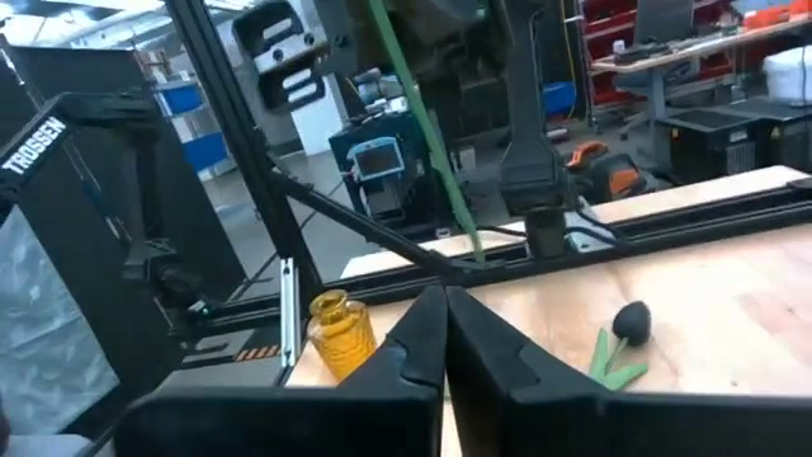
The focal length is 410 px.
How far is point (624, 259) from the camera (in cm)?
54.1
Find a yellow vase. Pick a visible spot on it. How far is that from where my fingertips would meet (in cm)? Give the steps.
Where the fingertips would meet: at (447, 300), depth ≈ 10.9 cm
Yellow vase: at (339, 328), depth ≈ 45.7 cm
Ahead = object depth - fingertip depth = 45.7 - 10.9 = 34.8 cm
Right of the fingertips ≈ -8.7 cm
Down from the fingertips ≈ 9.0 cm
Distance = √(ahead² + right² + down²) = √(34.8² + (-8.7)² + 9.0²) = 37.0 cm
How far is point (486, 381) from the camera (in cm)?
6.9
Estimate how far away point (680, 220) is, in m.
0.563
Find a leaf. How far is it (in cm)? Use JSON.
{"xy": [618, 378], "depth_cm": 36.9}
